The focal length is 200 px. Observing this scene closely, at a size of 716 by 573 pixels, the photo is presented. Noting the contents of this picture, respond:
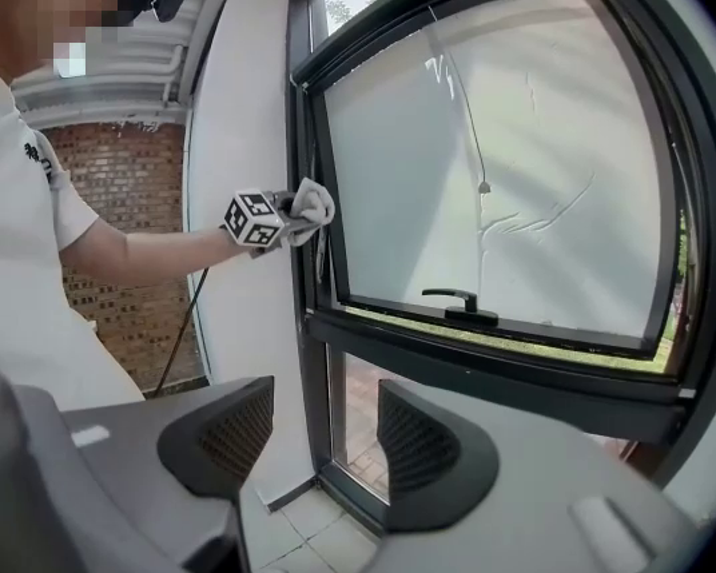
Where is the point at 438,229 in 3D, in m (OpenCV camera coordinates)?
(0.180, -0.125, 0.429)

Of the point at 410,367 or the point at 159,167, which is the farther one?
the point at 159,167

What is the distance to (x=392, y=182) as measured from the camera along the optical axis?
0.467 metres

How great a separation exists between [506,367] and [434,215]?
32.4 cm

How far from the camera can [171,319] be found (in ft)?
3.755

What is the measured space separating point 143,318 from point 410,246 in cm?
178.4

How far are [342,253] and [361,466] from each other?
1.173m

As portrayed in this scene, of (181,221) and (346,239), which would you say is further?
(181,221)

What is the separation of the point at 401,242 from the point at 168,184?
1739 millimetres

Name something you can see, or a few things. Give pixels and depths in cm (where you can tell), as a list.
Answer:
- cloth (309,205): 36.9 cm
- black window handle (470,303)

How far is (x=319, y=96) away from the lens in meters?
0.485

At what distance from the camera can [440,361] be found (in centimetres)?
33.7

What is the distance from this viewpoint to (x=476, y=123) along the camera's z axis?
1.021 feet

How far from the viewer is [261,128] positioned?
1.487 feet

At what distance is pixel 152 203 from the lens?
0.965 m

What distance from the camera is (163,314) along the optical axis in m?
1.096

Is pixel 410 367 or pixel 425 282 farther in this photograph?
pixel 425 282

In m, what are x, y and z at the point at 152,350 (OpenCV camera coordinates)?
(-1.529, 0.508, 1.030)
